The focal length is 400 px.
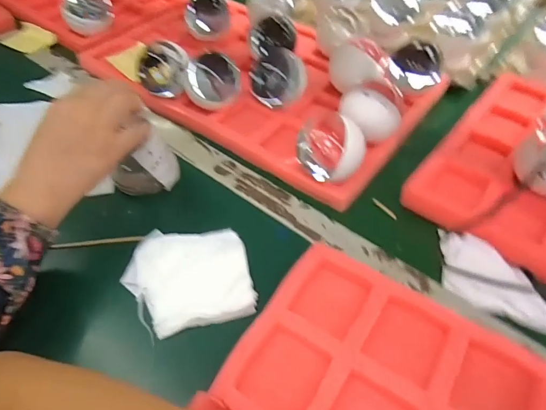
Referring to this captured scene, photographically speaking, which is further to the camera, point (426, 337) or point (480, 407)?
point (426, 337)

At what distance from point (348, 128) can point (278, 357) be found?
25.3 centimetres

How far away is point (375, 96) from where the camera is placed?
1.597ft

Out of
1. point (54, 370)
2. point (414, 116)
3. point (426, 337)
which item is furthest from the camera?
point (414, 116)

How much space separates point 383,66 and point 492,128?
0.545 ft

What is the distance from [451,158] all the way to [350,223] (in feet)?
0.488

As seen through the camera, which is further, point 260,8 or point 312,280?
point 260,8

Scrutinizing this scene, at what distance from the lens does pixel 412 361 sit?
12.83 inches

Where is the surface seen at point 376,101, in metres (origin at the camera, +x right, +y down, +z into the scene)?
(0.123, -0.123, 0.485)

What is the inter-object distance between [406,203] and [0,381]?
16.46 inches

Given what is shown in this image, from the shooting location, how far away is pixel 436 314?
35.8cm

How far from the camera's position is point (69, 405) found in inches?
10.06

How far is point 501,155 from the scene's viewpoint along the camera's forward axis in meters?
0.509

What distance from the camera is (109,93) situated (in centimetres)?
33.4

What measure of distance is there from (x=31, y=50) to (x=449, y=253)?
0.704 meters

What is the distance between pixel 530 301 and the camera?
39.9 cm

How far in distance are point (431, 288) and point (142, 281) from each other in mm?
283

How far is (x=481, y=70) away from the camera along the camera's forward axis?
25.78 inches

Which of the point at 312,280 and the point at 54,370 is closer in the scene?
the point at 54,370

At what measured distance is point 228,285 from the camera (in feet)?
1.224

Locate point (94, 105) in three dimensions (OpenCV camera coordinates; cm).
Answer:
(-15.5, -8.6, 33.1)

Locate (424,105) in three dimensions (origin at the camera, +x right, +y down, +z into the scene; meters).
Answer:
(0.215, -0.142, 0.586)

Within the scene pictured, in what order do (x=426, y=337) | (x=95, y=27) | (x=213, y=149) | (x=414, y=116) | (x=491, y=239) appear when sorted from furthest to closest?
(x=95, y=27), (x=414, y=116), (x=213, y=149), (x=491, y=239), (x=426, y=337)
